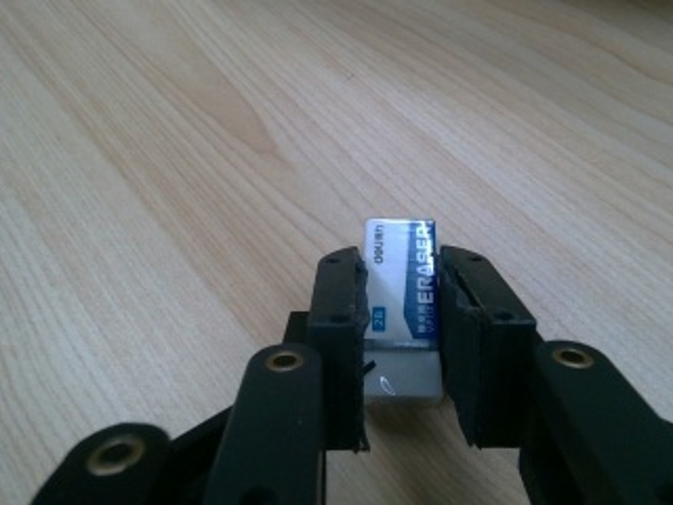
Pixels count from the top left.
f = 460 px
Locate an eraser and estimate the distance from the camera (inches). Don't guess: give "absent" if it isn't shown.
(402, 283), 3 inches
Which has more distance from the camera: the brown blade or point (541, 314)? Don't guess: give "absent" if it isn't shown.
absent
